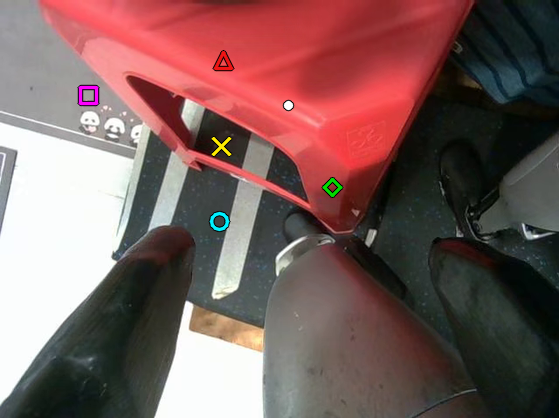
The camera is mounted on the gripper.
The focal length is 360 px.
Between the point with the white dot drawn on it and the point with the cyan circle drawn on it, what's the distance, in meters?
0.466 m
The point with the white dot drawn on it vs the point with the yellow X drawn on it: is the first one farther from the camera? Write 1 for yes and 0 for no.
0
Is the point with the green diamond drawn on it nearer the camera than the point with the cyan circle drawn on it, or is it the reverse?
The point with the green diamond drawn on it
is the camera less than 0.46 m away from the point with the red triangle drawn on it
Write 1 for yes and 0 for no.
1
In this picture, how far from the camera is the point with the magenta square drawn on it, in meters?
0.732 m
